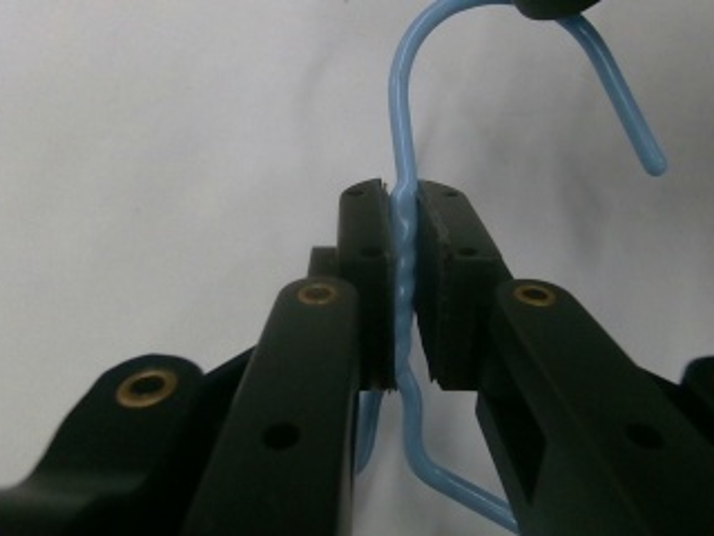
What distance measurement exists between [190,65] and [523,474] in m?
0.141

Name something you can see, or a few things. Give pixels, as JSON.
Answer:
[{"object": "wire", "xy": [404, 237]}]

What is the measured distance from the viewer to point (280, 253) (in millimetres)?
129

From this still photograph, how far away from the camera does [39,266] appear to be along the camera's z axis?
12.4 centimetres

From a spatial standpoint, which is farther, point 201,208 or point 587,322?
point 201,208

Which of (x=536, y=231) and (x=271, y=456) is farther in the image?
(x=536, y=231)

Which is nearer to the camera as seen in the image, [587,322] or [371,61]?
[587,322]

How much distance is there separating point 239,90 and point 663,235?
0.132m

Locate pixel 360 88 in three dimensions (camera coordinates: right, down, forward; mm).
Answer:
(1, -55, 148)

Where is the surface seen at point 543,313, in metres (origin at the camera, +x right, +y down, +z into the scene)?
(0.025, 0.006, 0.064)

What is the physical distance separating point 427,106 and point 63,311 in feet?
0.376

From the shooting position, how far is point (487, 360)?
2.89 inches

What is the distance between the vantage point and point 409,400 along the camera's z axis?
113 millimetres

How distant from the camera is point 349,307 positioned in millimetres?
65

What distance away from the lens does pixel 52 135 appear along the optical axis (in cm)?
13.6

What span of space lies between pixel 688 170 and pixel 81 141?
180mm

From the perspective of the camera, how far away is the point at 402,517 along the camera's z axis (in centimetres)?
11.1

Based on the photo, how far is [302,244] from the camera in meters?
0.131
